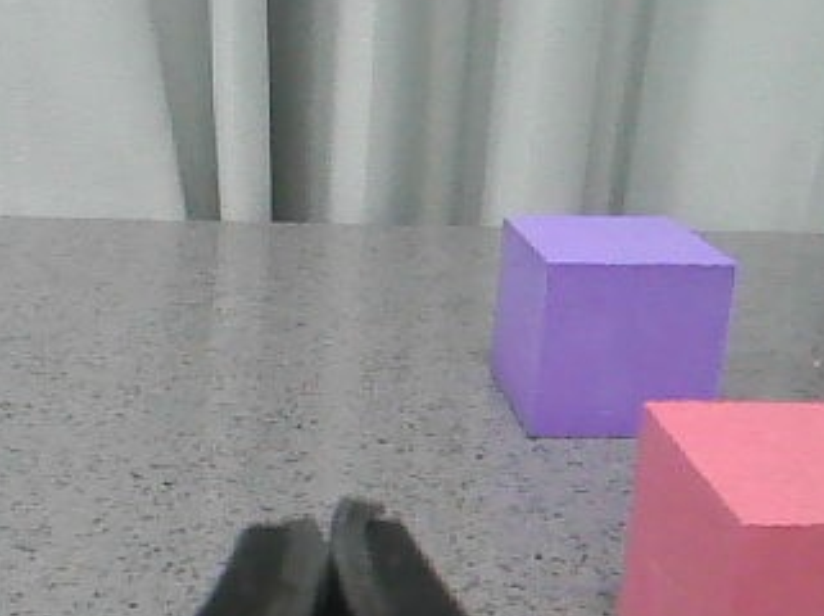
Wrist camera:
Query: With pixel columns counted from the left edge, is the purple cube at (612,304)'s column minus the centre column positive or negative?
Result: positive
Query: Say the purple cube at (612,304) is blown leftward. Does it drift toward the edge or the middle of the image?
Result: the middle
